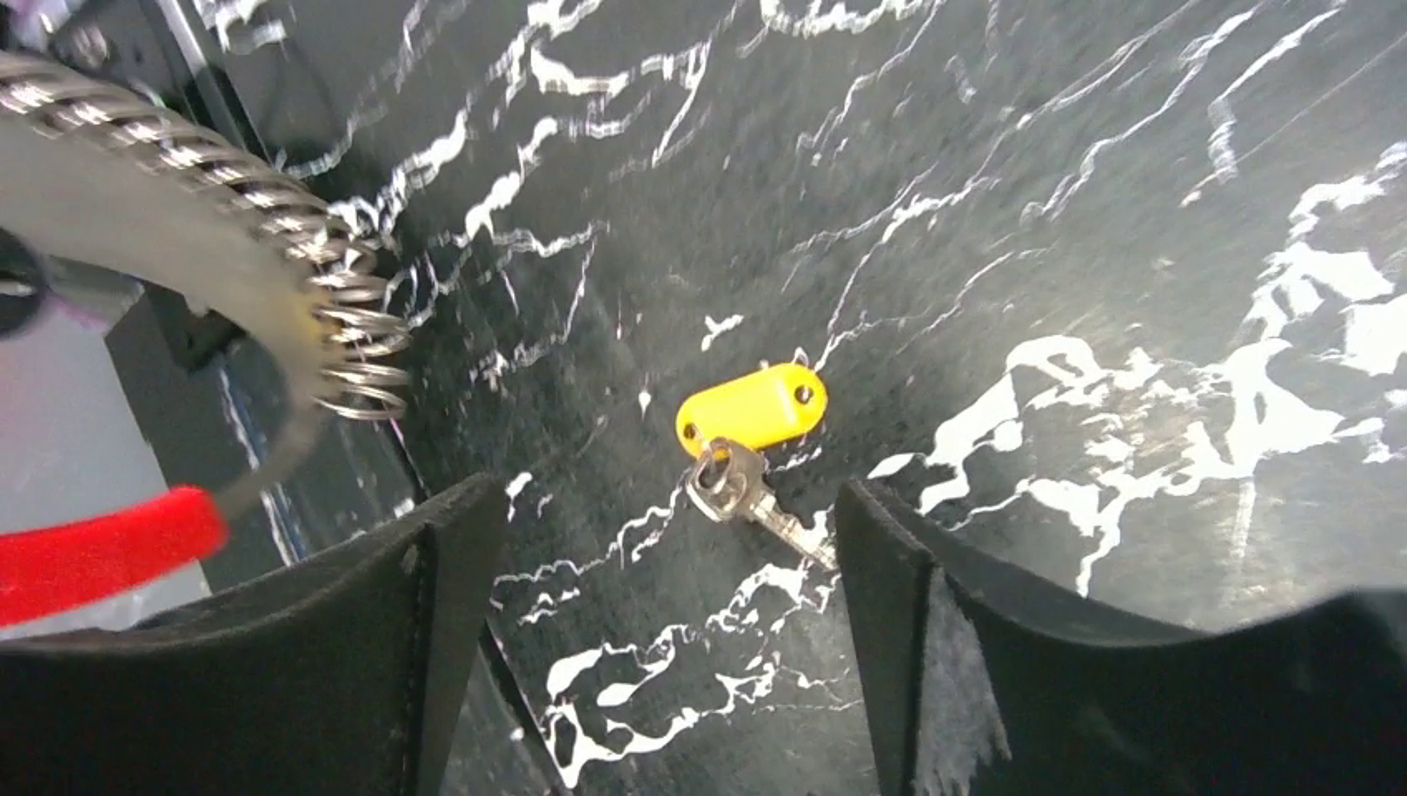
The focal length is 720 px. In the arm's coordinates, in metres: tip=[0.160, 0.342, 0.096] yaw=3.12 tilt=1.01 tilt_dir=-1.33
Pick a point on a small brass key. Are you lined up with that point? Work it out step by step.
Small brass key: at (730, 493)
Spot straight below the gripper: (776, 481)
Error right in the image ≈ -0.016 m
Error up in the image ≈ -0.004 m
Image right, in the arm's axes = (cos(yaw), sin(yaw)) = (cos(3.12), sin(3.12)) = (-1.000, 0.022)
Image up, in the arm's axes = (-sin(yaw), cos(yaw)) = (-0.022, -1.000)
Move = error right × image right + error up × image up = -0.016 × (-1.000, 0.022) + (-0.004) × (-0.022, -1.000) = (0.016, 0.004) m
New position = tip + move = (0.160, 0.342) + (0.016, 0.004) = (0.176, 0.346) m
Length of the move = √(0.016² + 0.004²) = 0.016 m
Lined up (within 0.02 m)? 0.016 < 0.02, so yes
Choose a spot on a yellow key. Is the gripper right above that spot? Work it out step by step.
Yellow key: at (759, 410)
Spot straight below the gripper: (776, 481)
Error right in the image ≈ -0.002 m
Error up in the image ≈ 0.021 m
Image right, in the arm's axes = (cos(yaw), sin(yaw)) = (cos(3.12), sin(3.12)) = (-1.000, 0.022)
Image up, in the arm's axes = (-sin(yaw), cos(yaw)) = (-0.022, -1.000)
Move = error right × image right + error up × image up = -0.002 × (-1.000, 0.022) + 0.021 × (-0.022, -1.000) = (0.002, -0.021) m
New position = tip + move = (0.160, 0.342) + (0.002, -0.021) = (0.162, 0.321) m
Length of the move = √(0.002² + (-0.021)²) = 0.021 m
Lined up (within 0.02 m)? 0.021 ≥ 0.02, so no
